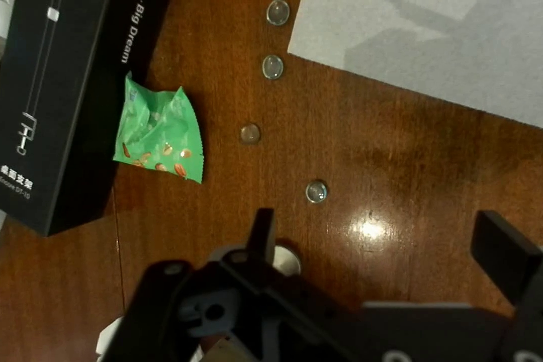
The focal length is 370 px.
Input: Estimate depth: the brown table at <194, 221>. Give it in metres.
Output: Depth: 0.361 m.
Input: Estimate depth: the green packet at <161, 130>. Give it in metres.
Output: Depth: 0.325 m.
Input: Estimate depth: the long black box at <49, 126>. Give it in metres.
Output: Depth: 0.306 m.
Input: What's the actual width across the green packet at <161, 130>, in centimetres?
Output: Approximately 7.7 cm.
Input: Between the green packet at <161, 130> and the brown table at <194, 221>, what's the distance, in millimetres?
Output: It's about 93 mm.
